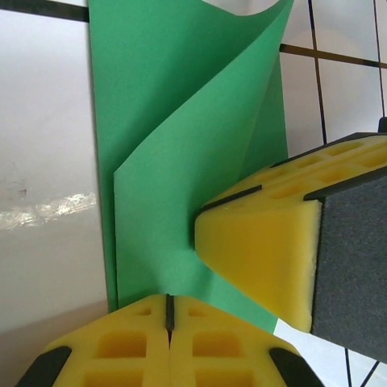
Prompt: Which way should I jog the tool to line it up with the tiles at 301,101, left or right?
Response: Should be right.

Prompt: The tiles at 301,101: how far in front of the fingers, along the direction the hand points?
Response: Estimated 9.0 cm.

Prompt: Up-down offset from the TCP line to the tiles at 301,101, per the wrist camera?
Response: It's 4.5 cm up.

